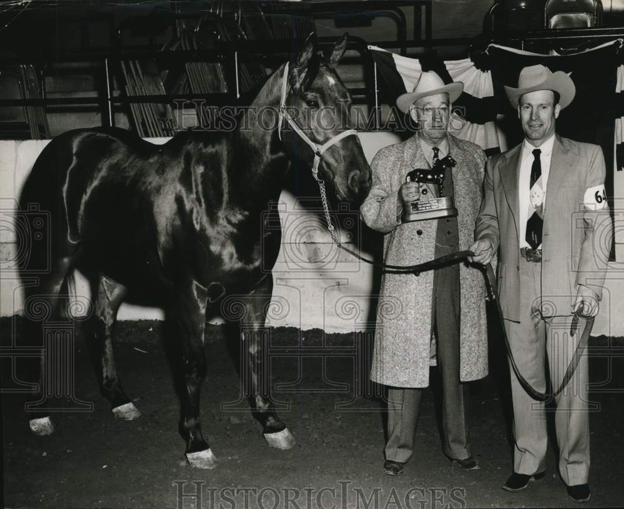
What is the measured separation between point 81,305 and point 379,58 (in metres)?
4.03

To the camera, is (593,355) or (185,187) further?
(593,355)

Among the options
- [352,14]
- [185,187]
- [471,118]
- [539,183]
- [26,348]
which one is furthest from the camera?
[352,14]

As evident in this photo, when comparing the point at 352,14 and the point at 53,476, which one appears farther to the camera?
the point at 352,14

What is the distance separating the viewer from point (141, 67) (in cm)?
707

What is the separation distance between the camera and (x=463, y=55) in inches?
206

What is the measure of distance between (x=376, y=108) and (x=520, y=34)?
1330mm

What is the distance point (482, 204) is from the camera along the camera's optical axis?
312cm

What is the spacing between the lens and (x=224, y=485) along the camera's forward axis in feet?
10.3

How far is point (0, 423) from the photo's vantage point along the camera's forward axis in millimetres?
2113

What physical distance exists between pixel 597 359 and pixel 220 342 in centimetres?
348

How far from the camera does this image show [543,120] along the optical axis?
2789 millimetres

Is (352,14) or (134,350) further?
(352,14)

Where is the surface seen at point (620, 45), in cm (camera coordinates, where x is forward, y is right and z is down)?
(460, 242, -164)

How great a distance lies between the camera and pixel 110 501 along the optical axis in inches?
119

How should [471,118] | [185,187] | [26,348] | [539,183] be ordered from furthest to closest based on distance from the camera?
[471,118], [26,348], [185,187], [539,183]

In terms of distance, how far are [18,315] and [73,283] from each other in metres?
1.18

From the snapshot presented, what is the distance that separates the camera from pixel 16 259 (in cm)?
603

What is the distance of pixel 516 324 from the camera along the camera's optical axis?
2904 millimetres

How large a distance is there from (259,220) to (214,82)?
4.38 m

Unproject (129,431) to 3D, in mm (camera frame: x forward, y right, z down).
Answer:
(3928, -1222, 1186)

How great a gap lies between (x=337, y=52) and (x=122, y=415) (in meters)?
2.85

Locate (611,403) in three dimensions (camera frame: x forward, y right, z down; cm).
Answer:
(419, 214, 106)
